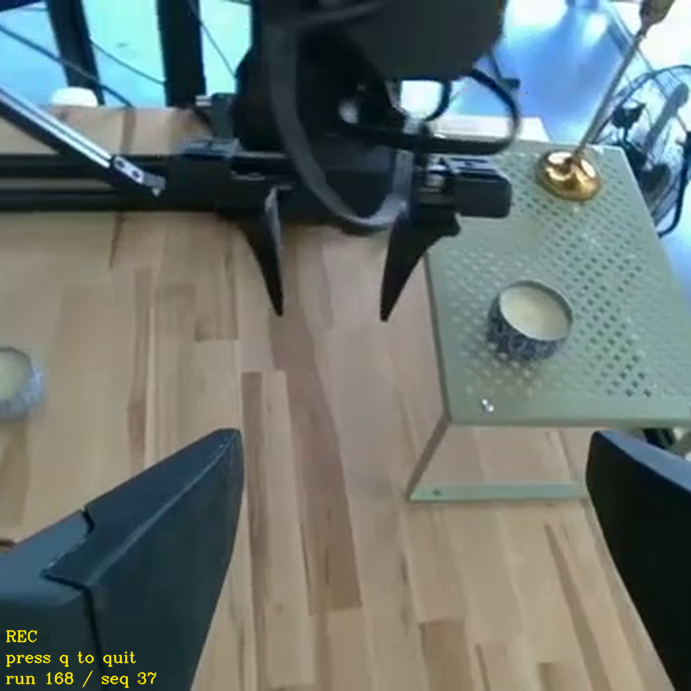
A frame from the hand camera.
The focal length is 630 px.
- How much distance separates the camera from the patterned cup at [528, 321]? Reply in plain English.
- The patterned cup at [528, 321] sits 47.3 centimetres from the camera.
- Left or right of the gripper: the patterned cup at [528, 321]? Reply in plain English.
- Measured against the claw, the patterned cup at [528, 321] lies right.
